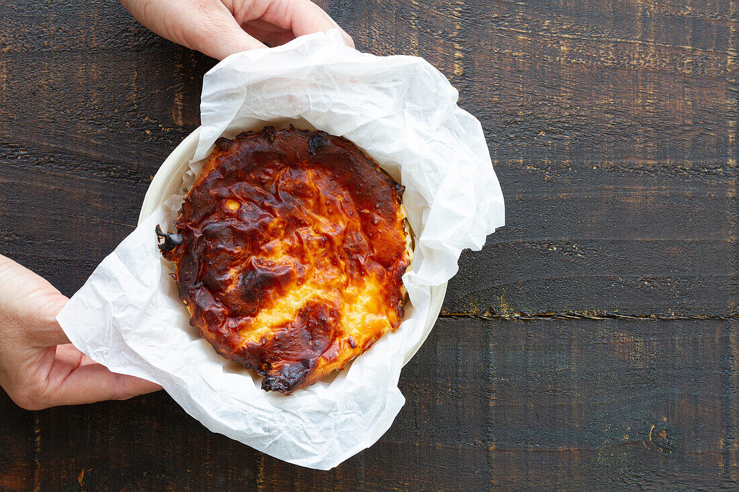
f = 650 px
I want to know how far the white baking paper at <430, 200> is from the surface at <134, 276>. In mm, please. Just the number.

169

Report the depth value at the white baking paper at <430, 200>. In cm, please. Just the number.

36.6

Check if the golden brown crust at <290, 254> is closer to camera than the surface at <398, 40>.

yes

